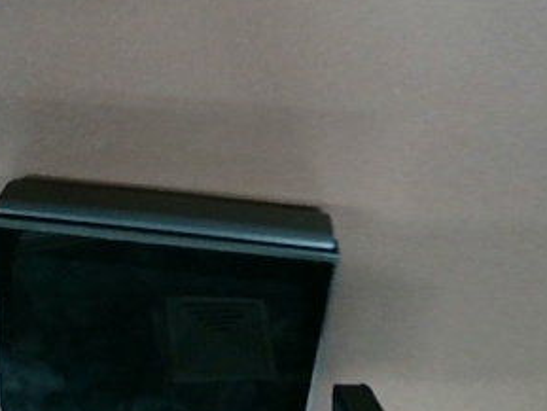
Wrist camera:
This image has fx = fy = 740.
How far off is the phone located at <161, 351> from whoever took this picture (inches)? Estimated at 6in.
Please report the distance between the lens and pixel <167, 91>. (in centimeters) About 15cm.
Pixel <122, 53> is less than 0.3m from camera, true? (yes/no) yes
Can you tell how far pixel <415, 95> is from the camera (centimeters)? Pixel <415, 95> sits about 15cm away.
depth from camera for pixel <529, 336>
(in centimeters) Pixel <529, 336> sits about 18cm away.
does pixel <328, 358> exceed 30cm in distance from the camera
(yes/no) no
